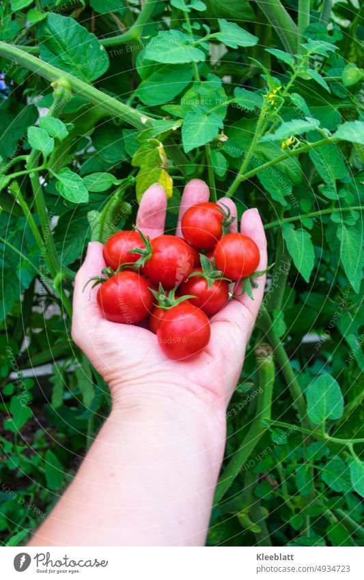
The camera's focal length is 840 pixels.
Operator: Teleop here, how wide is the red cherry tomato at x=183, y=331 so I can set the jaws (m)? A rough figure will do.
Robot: 0.03 m
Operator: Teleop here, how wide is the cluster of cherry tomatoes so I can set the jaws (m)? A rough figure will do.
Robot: 0.09 m
